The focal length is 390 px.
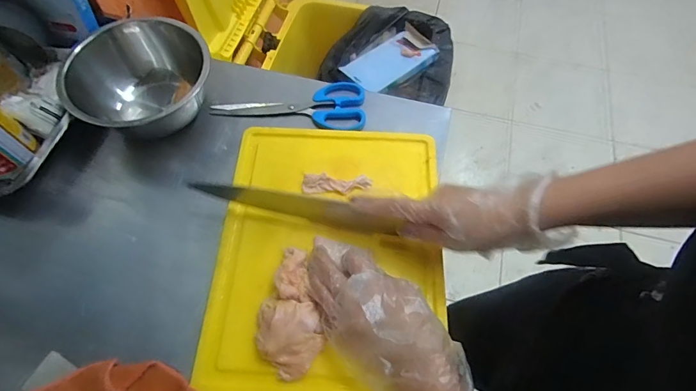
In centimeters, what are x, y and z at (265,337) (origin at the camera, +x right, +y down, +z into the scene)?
(-7.7, 13.2, 36.6)

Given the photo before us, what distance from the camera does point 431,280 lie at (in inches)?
16.51

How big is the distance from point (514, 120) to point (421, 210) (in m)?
1.36

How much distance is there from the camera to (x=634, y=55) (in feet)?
5.44

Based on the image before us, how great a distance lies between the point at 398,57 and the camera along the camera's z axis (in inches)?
35.49

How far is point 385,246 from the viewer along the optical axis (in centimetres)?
43.5

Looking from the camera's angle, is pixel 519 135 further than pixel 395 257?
Yes

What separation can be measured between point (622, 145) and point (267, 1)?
136.9 centimetres

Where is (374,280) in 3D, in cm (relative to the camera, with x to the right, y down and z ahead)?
(2.4, 7.8, 36.0)

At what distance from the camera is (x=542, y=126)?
60.47 inches

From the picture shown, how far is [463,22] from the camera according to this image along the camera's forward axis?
1.88m

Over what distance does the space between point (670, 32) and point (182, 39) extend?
2075 millimetres

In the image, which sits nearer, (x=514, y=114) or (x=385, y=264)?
(x=385, y=264)

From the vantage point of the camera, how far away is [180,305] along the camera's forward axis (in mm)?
413

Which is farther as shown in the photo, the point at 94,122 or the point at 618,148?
the point at 618,148

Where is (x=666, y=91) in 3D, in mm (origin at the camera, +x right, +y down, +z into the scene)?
(1279, -417, 1577)

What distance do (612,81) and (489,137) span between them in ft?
1.95

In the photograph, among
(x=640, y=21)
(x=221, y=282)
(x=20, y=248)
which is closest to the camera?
(x=221, y=282)

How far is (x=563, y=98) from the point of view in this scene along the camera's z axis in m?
1.56

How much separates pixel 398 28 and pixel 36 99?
79.4 cm

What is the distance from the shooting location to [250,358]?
38.0 centimetres

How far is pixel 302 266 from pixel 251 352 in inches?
3.79

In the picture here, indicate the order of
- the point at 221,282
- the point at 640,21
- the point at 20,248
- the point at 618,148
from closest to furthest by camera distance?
the point at 221,282, the point at 20,248, the point at 618,148, the point at 640,21
